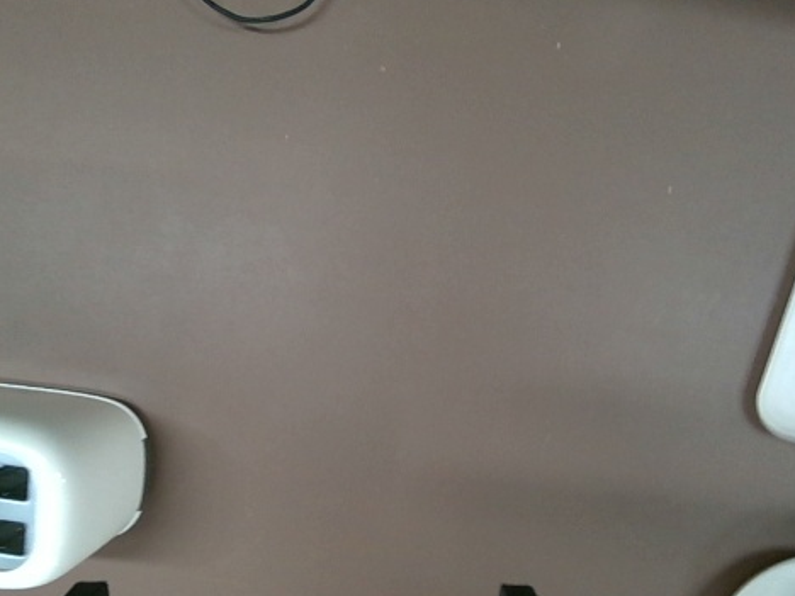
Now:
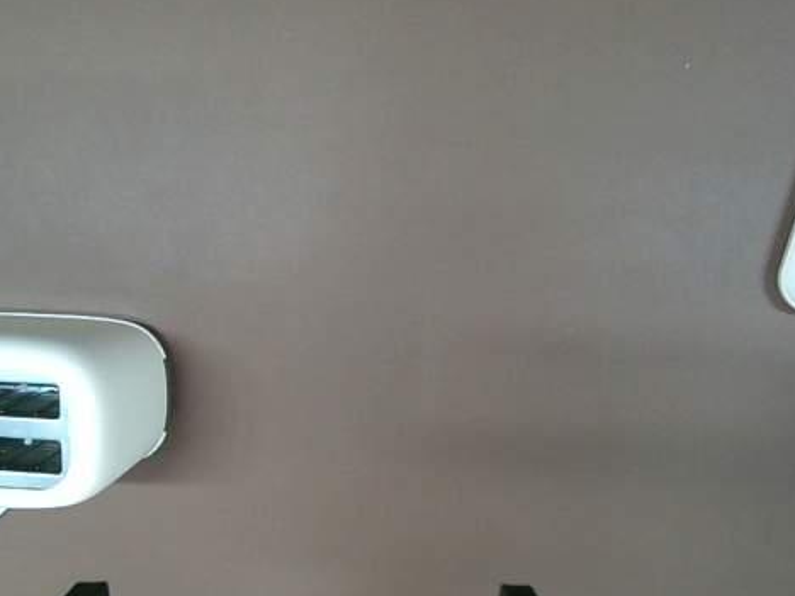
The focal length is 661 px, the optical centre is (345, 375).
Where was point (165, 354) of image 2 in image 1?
[146, 433]
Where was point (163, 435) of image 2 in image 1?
[137, 514]
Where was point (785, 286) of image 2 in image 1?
[763, 406]
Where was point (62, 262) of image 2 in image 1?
[53, 337]
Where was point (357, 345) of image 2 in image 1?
[336, 437]
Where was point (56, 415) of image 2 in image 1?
[25, 496]
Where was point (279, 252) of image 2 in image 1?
[265, 341]
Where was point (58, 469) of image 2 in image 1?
[21, 551]
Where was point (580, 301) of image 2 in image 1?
[559, 408]
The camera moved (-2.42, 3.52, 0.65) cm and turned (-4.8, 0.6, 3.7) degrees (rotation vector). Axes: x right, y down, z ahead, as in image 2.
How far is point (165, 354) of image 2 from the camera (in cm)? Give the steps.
In image 1: (146, 433)
Lens distortion: small
Corrected for the turn = (146, 433) rotated by (4.8, -0.6, -3.7) degrees = (142, 391)
Parallax in y = 391 − 354 = 37 px
Pixels from centre = 391 − 375 = 16 px
Depth = (focal length × move down − pixels from centre × move ahead) ÷ parallax = (661 × 3.52 − 16 × 0.65) ÷ 37 = (2326.72 − 10.4) ÷ 37 = 2316.32 ÷ 37 = 62.6 cm
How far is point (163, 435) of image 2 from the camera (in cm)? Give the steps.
In image 1: (137, 514)
Lens distortion: small
Corrected for the turn = (137, 514) rotated by (4.8, -0.6, -3.7) degrees = (140, 471)
Parallax in y = 471 − 435 = 36 px
Pixels from centre = 471 − 375 = 96 px
Depth = (focal length × move down − pixels from centre × move ahead) ÷ parallax = (661 × 3.52 − 96 × 0.65) ÷ 36 = (2326.72 − 62.4) ÷ 36 = 2264.32 ÷ 36 = 62.9 cm
